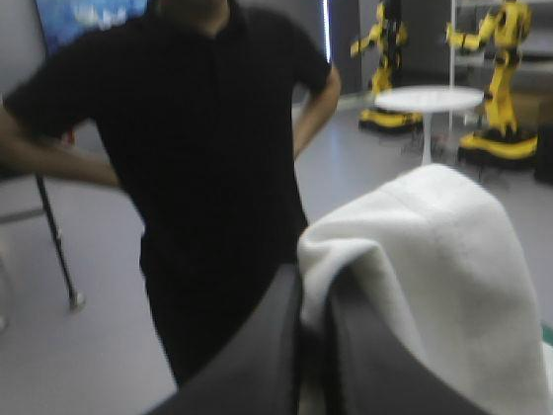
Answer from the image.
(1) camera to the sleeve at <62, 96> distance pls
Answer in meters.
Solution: around 0.701 m
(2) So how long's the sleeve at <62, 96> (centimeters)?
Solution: around 15.4 cm
